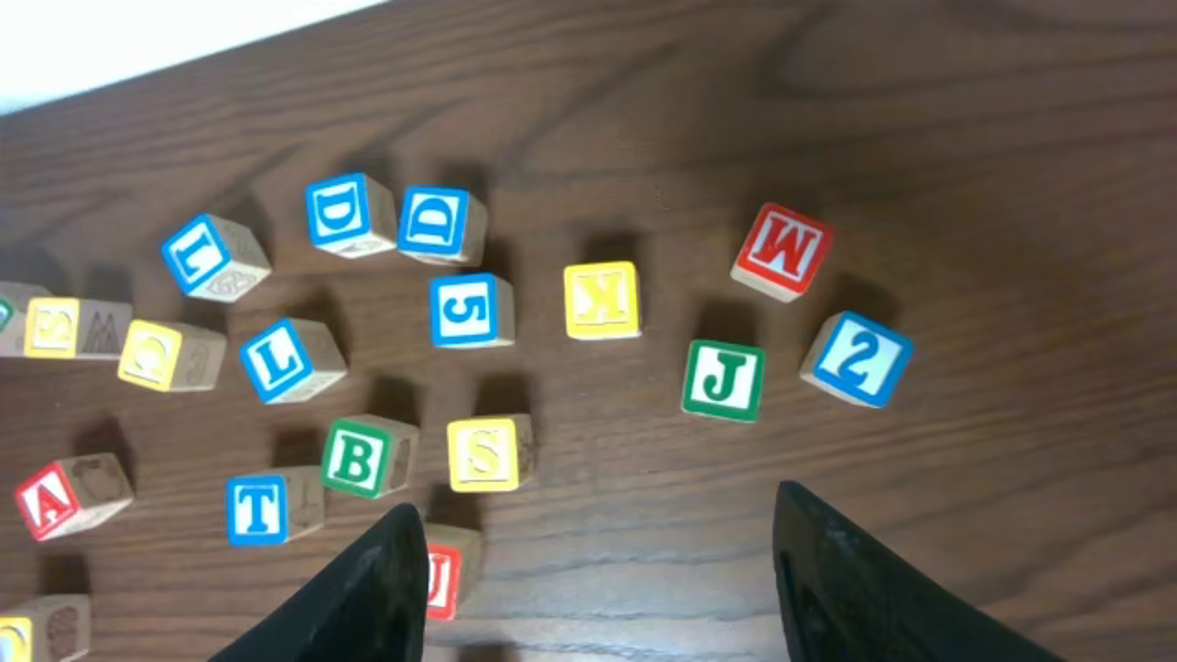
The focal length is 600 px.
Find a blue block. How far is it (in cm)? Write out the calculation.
Position in the image: (254, 493)
Edge pixels: (257, 475), (257, 545)
Size in the image = 545 - 475 = 70 px
Physical size ≈ 3.1 cm
Depth = focal length · physical size / size in the image = 600 · 3.1 / 70 = 26.6 cm
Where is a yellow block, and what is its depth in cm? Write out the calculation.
Position in the image: (602, 315)
Edge pixels: (599, 263), (604, 340)
Size in the image = √((604 - 599)² + (340 - 263)²) = 77 px
Physical size ≈ 3.2 cm
Depth = focal length · physical size / size in the image = 600 · 3.2 / 77 = 24.9 cm
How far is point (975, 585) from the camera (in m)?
0.247
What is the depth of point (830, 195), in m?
0.269
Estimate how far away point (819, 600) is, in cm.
7.8
